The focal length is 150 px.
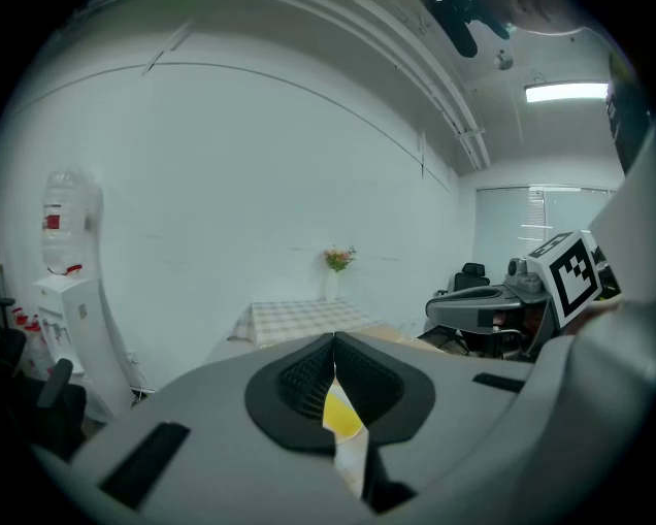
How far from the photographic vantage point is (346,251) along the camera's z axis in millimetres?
892

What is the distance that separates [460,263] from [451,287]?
0.506 m

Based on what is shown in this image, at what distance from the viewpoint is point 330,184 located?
0.912 metres

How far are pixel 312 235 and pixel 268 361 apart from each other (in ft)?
2.817

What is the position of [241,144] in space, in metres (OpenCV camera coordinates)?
(-0.452, -0.612, 0.636)

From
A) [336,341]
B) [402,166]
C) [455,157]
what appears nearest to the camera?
[336,341]

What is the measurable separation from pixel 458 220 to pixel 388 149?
1.898 m

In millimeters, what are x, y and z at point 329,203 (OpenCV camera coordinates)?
(9, -365, 928)

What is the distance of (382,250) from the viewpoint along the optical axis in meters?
1.199

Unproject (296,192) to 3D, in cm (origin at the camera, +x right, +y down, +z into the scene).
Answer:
(-17.7, -39.4, 82.0)

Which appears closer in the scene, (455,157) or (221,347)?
(221,347)

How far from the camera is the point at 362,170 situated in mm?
1016

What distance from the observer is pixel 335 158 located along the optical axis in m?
0.903

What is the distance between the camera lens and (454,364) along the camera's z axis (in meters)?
0.054

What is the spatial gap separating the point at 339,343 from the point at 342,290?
3.207 ft

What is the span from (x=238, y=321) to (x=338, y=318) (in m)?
0.534

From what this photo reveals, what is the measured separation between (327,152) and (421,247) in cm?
129.4

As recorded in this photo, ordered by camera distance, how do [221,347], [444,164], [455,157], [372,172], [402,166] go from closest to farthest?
[221,347] < [372,172] < [402,166] < [444,164] < [455,157]

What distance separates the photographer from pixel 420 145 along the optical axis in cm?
137.6

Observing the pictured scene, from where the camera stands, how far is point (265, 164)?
71.6cm

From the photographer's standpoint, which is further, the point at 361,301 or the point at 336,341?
the point at 361,301

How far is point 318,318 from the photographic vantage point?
0.711m

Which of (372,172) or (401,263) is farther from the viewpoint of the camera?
(401,263)
